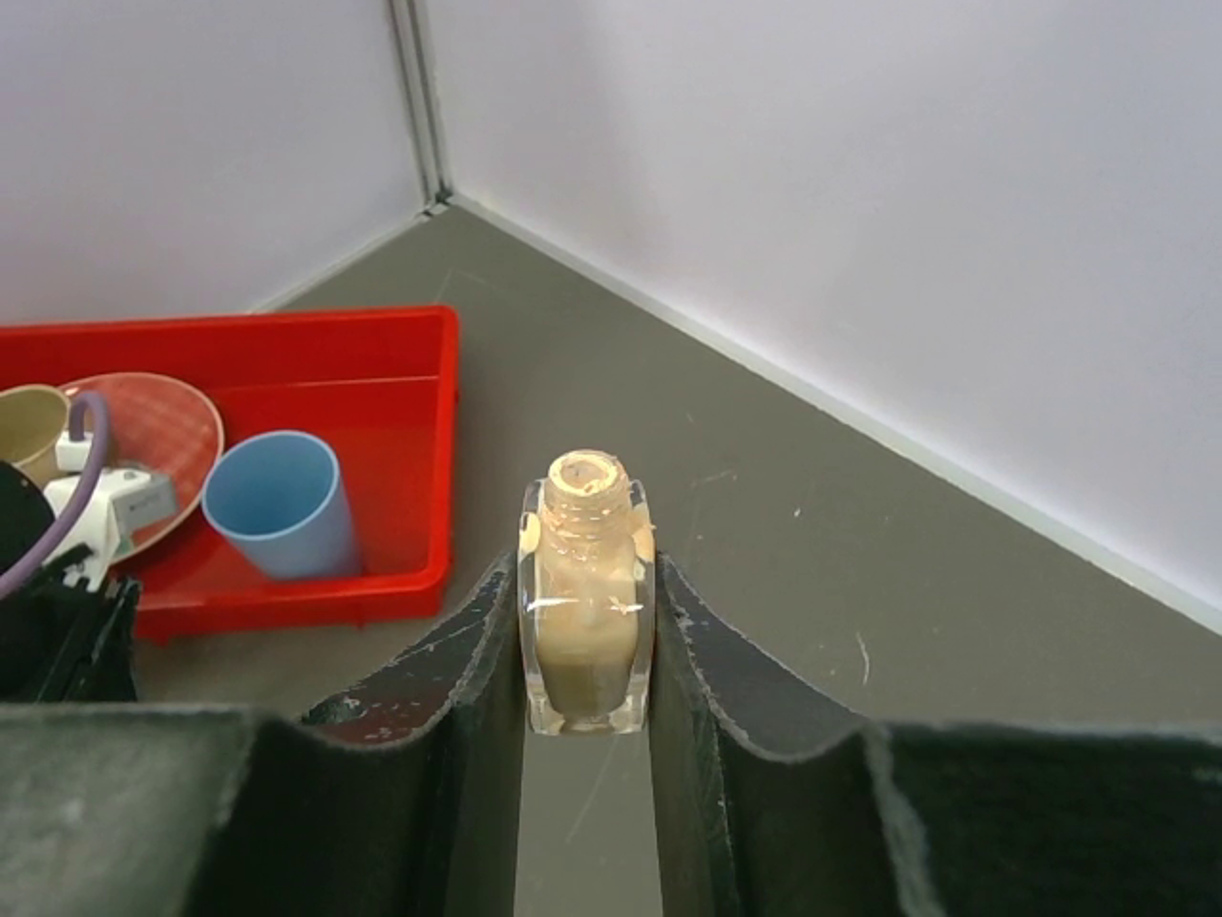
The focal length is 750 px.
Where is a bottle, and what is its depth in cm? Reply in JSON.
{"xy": [587, 533], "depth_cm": 11.2}
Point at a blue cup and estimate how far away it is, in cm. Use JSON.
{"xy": [273, 491], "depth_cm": 53.6}
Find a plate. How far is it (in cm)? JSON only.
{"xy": [167, 430], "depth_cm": 66.3}
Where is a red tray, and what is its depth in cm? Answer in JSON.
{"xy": [367, 381], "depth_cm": 72.5}
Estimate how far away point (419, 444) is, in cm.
68.3
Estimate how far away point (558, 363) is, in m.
0.75
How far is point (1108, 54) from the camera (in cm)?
44.6
